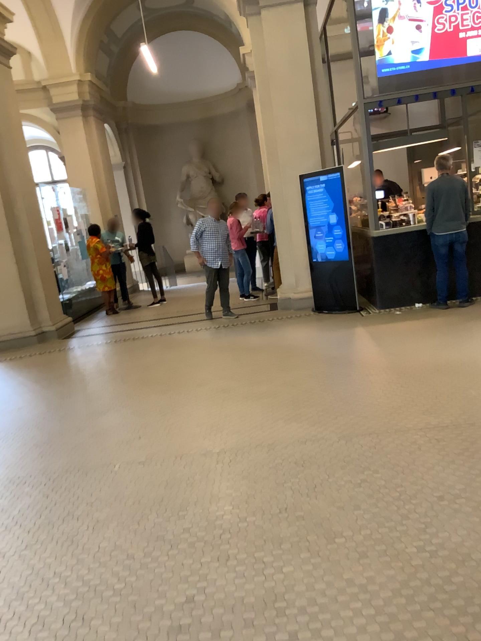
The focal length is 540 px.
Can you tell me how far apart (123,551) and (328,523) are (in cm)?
95

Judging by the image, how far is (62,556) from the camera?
2.51 m

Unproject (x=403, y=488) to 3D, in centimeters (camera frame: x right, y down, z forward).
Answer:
(79, 83, 264)

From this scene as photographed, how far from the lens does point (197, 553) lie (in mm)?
2383

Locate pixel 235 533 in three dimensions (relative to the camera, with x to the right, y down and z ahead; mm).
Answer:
(-27, 992, 2488)

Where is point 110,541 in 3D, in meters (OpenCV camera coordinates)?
(-0.63, 1.06, 2.57)

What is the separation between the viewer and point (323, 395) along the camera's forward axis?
4.07m

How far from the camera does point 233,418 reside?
3.88 m

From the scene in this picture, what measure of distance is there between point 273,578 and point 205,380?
2.77 meters

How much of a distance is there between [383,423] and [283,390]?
41.3 inches

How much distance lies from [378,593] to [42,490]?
6.76ft

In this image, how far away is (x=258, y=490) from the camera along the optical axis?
9.28 feet

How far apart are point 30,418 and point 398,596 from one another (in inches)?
135

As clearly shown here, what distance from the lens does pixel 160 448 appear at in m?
3.55

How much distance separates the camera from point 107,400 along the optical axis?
468 centimetres

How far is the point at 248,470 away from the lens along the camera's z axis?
306 cm

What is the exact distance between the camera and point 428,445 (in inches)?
120
